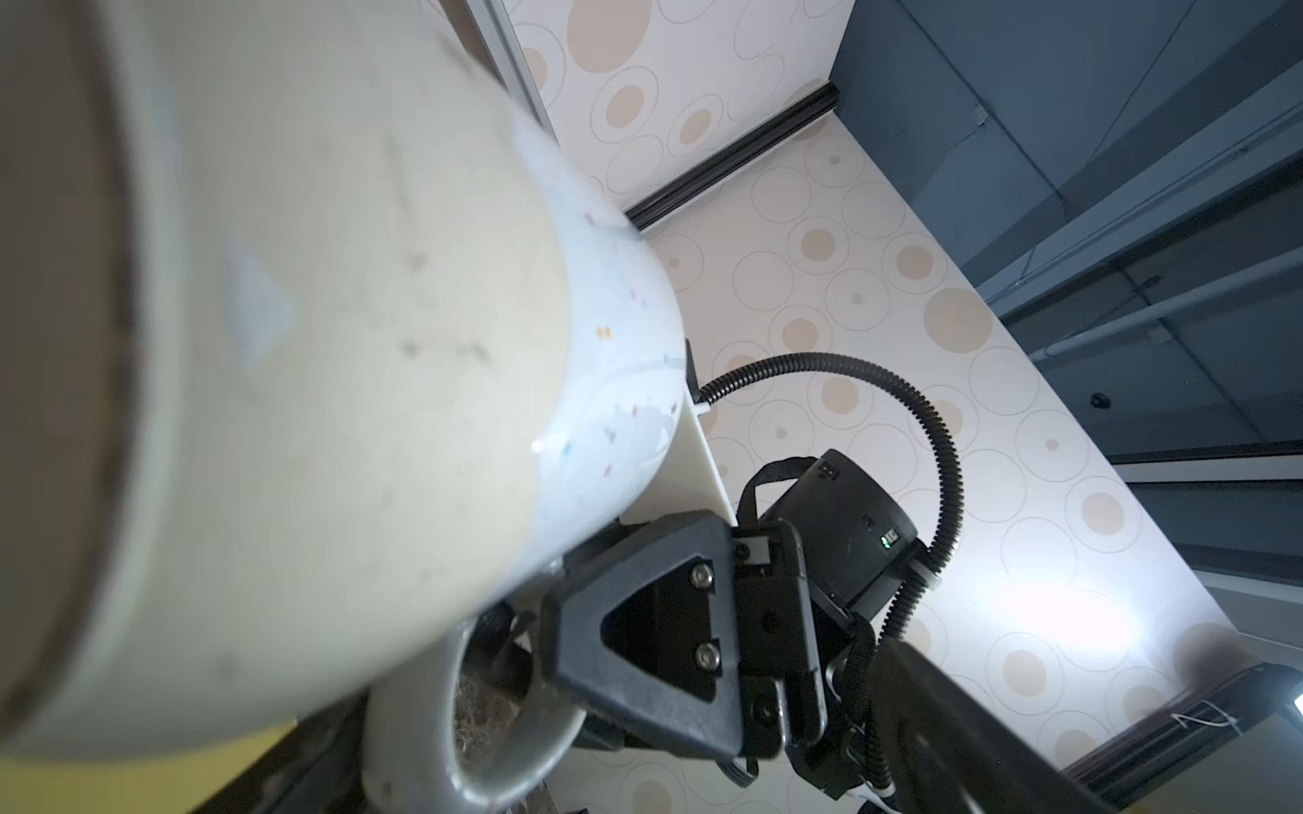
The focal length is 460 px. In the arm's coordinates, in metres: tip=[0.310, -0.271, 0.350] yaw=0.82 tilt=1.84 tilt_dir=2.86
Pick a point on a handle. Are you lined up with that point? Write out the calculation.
Handle: pixel (418, 778)
Spot straight below the gripper: (590, 708)
Offset right in the image ~ -0.015 m
Offset up in the image ~ -0.025 m
Image right, in the arm's axes = (cos(yaw), sin(yaw)) = (cos(0.82), sin(0.82)) = (0.682, 0.731)
Image up, in the arm's axes = (-sin(yaw), cos(yaw)) = (-0.731, 0.682)
Move = offset right * image right + offset up * image up = -0.015 * (0.682, 0.731) + (-0.025) * (-0.731, 0.682) = (0.008, -0.028) m
New position = tip + move = (0.310, -0.271) + (0.008, -0.028) = (0.318, -0.299) m
Distance to move = sqrt(0.008**2 + (-0.028)**2) = 0.029 m
Lined up (within 0.02 m)? 0.029 >= 0.02, so no
